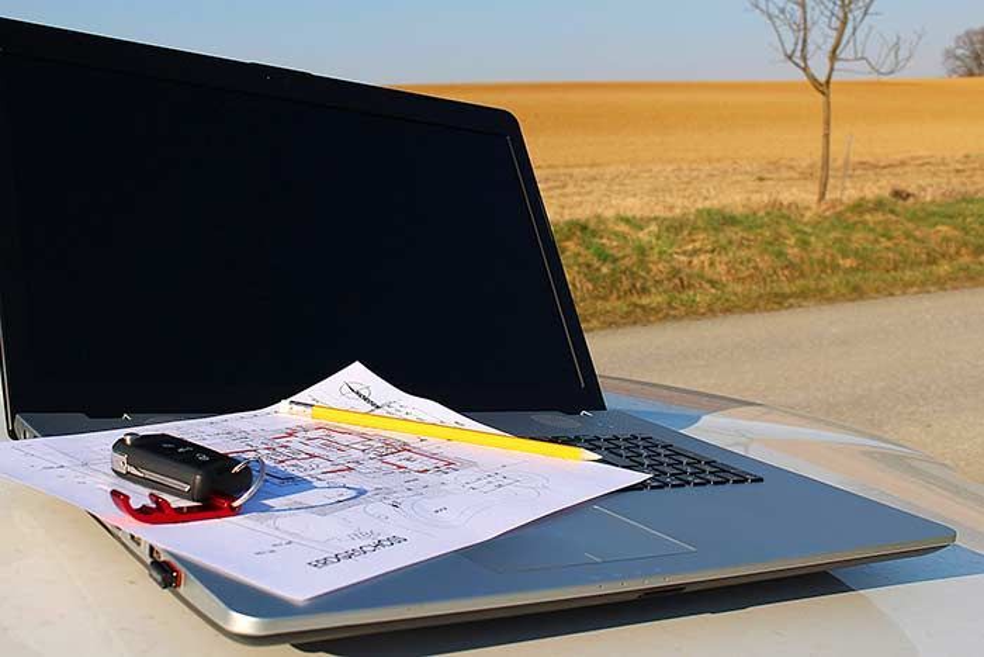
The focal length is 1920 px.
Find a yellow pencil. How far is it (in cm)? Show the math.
Pixel: (440, 432)
Endpoints: (286, 404), (598, 457)
Apparent span = √((598 - 286)² + (457 - 404)²) = 316 px
Real span ≈ 16.8 cm
Depth = focal length × real span / apparent span = 1920 × 16.8 / 316 = 102.1 cm
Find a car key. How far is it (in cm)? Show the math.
Pixel: (179, 467)
Endpoints: (113, 452), (250, 483)
Apparent span = √((250 - 113)² + (483 - 452)²) = 140 px
Real span ≈ 6.3 cm
Depth = focal length × real span / apparent span = 1920 × 6.3 / 140 = 86.4 cm
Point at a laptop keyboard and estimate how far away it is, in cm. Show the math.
Pixel: (658, 462)
Endpoints: (543, 439), (759, 481)
Apparent span = √((759 - 543)² + (481 - 439)²) = 220 px
Real span ≈ 11.9 cm
Depth = focal length × real span / apparent span = 1920 × 11.9 / 220 = 103.9 cm
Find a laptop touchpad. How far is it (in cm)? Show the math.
Pixel: (575, 542)
Endpoints: (460, 553), (693, 547)
Apparent span = √((693 - 460)² + (553 - 547)²) = 233 px
Real span ≈ 10.6 cm
Depth = focal length × real span / apparent span = 1920 × 10.6 / 233 = 87.3 cm
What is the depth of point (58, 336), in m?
1.089
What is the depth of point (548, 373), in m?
1.261
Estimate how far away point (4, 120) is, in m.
1.110
